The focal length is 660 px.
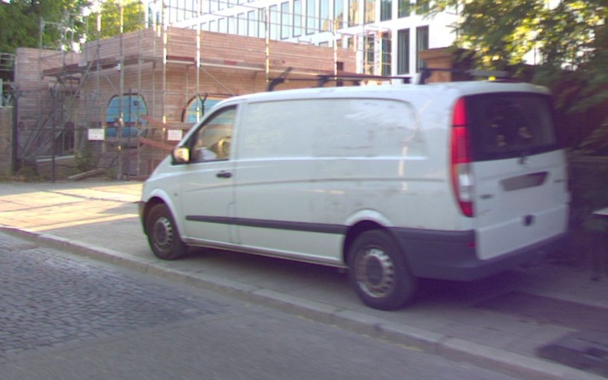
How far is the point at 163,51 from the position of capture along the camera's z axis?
20.5 meters

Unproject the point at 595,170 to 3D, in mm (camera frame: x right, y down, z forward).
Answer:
(2986, -171, 6407)

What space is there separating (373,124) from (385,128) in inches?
5.1

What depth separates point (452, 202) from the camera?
188 inches

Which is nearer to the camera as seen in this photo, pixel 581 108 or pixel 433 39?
pixel 581 108

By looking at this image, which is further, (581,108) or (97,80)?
(97,80)

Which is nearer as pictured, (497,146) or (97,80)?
(497,146)

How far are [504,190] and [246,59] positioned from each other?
19110 mm

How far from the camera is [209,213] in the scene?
7.16 meters

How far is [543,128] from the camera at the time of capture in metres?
5.96

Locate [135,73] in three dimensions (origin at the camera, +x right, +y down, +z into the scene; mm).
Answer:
(-5454, -3789, 22668)

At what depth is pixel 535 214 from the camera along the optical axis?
5.35 meters

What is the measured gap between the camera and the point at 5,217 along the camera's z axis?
13730 millimetres

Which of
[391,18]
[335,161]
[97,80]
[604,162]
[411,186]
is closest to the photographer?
[411,186]

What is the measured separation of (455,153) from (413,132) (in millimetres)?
554

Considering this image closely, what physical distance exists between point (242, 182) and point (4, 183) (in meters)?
16.2

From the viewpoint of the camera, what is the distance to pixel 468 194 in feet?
15.6

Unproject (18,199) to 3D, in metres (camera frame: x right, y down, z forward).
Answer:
(-6.55, 0.14, 16.78)

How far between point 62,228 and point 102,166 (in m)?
10.7

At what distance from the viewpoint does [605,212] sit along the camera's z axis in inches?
232

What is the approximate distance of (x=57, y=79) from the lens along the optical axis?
89.2ft

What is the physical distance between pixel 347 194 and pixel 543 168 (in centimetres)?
168

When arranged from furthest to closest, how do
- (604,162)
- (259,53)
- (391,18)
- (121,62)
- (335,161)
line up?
(391,18) > (259,53) > (121,62) > (604,162) > (335,161)
